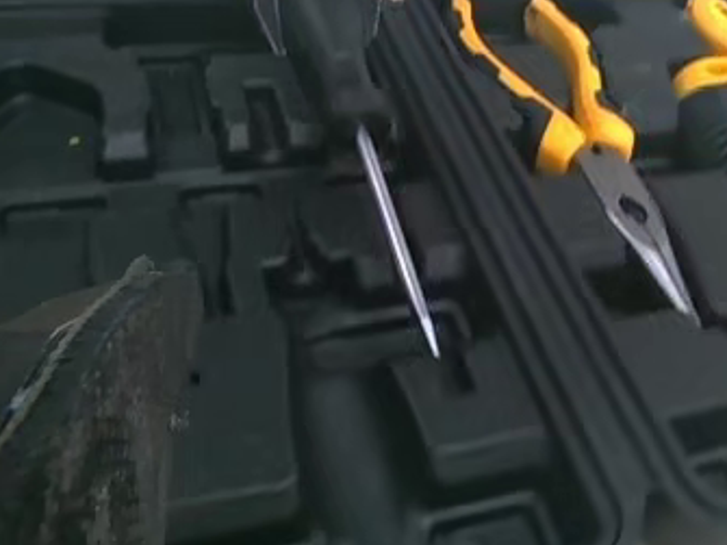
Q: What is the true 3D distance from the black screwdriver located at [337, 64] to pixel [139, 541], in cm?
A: Best guess: 19.8 cm.
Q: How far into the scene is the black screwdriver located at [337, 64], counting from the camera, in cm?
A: Roughly 25.8 cm.
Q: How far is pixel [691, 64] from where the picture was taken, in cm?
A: Somewhere near 30.6 cm.
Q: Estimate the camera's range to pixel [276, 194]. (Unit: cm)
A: Approximately 25.9 cm.
